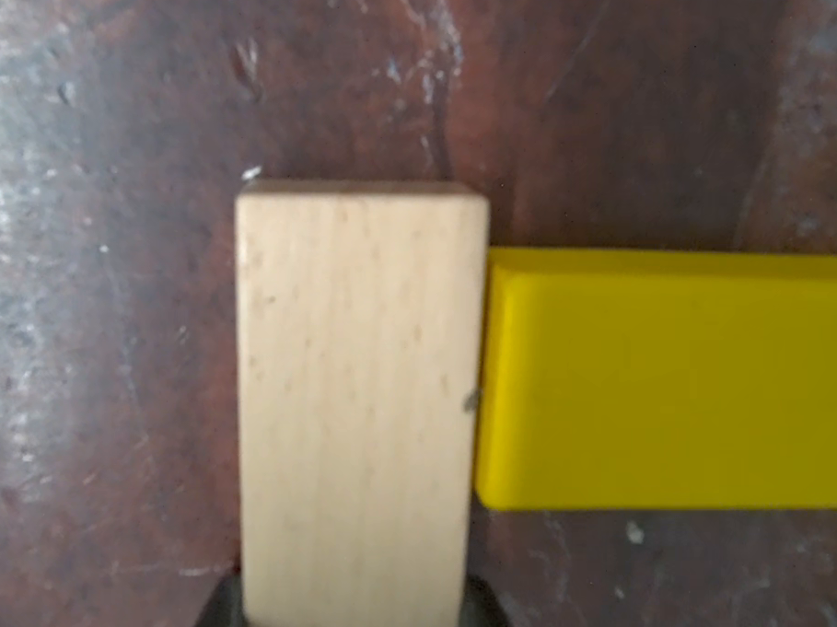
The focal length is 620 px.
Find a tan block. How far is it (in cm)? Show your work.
Pixel: (358, 361)
Endpoints: (239, 487), (470, 487)
Apparent size = 470 − 239 = 231 px
Physical size ≈ 2.9 cm
Depth = focal length × physical size ÷ apparent size = 620 × 2.9 ÷ 231 = 7.8 cm
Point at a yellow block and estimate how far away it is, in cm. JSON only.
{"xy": [823, 379], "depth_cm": 7.9}
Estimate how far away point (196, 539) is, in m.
0.095
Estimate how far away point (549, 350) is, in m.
0.076
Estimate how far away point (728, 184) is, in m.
0.088
